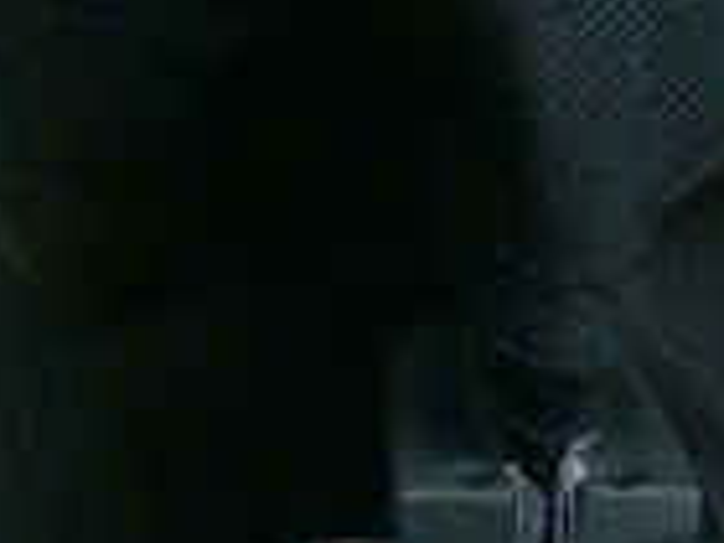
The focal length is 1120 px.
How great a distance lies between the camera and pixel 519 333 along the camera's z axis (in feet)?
0.265

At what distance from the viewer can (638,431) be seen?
8.7 centimetres

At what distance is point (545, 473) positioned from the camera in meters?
0.083

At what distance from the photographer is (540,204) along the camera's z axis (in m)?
0.076

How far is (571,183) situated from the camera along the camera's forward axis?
75 millimetres

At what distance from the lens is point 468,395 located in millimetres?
93

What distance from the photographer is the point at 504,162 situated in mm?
76

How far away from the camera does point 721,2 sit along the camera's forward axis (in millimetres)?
76

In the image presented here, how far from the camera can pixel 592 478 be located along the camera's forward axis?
0.265 ft
